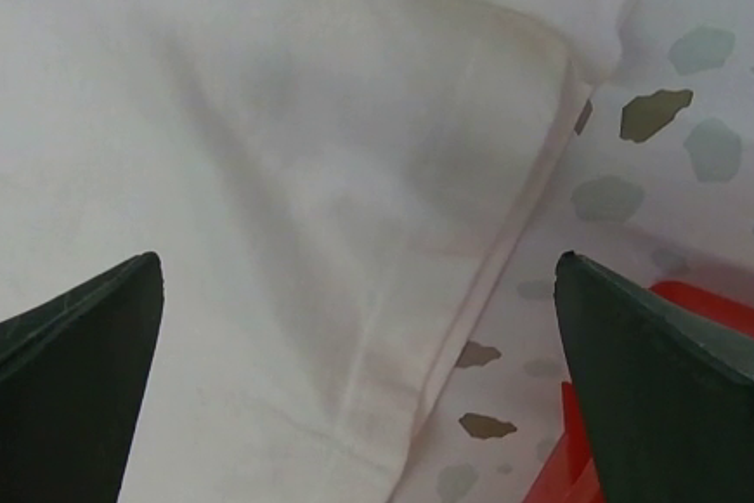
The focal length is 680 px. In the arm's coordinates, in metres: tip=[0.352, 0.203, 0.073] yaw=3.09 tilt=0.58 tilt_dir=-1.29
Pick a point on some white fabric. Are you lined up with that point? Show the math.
White fabric: pixel (240, 19)
Where the gripper would land: (402, 180)
Gap right in the image ≈ -0.047 m
Gap up in the image ≈ 0.047 m
Image right, in the arm's axes = (cos(yaw), sin(yaw)) = (cos(3.09), sin(3.09)) = (-0.999, 0.052)
Image up, in the arm's axes = (-sin(yaw), cos(yaw)) = (-0.052, -0.999)
Move = gap right × image right + gap up × image up = -0.047 × (-0.999, 0.052) + 0.047 × (-0.052, -0.999) = (0.045, -0.049) m
Goal = tip + move = (0.352, 0.203) + (0.045, -0.049) = (0.397, 0.154) m
Length of the move = √(0.045² + (-0.049)²) = 0.067 m
Lined up (within 0.02 m)? 0.067 ≥ 0.02, so no
